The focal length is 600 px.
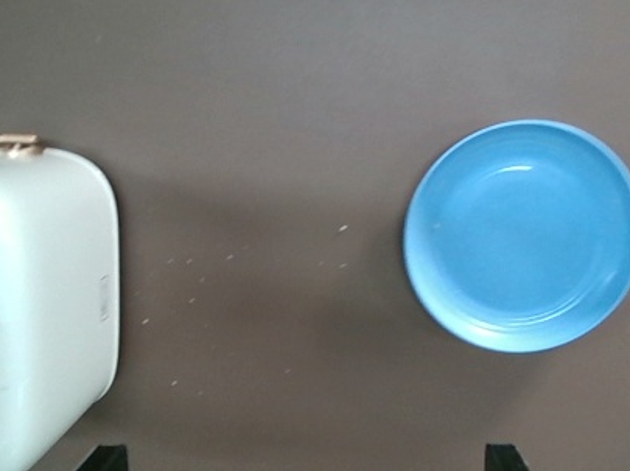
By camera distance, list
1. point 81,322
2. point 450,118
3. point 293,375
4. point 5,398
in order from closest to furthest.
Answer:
point 5,398
point 81,322
point 450,118
point 293,375

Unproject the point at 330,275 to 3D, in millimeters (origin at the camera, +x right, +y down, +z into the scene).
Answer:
(14, 36, 537)

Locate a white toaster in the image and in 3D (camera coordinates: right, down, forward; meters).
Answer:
[47,269], at (-0.180, 0.023, 0.416)

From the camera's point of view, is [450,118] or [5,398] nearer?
[5,398]

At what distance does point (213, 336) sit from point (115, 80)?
0.239 meters

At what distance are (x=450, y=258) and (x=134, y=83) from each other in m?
0.308

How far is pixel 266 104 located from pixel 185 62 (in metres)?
0.076

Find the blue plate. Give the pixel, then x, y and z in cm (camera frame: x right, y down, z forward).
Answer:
[525,237], at (18.1, 0.1, 51.0)

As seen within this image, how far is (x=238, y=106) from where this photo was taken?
512 millimetres

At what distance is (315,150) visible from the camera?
0.515 meters

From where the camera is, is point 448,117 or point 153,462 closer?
point 448,117

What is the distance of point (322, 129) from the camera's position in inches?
20.11

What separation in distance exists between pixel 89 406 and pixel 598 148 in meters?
0.478

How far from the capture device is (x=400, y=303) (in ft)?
1.762

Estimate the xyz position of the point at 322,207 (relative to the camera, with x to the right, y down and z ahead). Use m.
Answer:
(0.007, -0.024, 0.524)

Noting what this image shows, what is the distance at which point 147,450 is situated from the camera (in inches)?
23.02

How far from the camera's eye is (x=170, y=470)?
23.12 inches

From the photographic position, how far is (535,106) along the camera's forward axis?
494 mm

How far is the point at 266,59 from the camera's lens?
1.648 feet
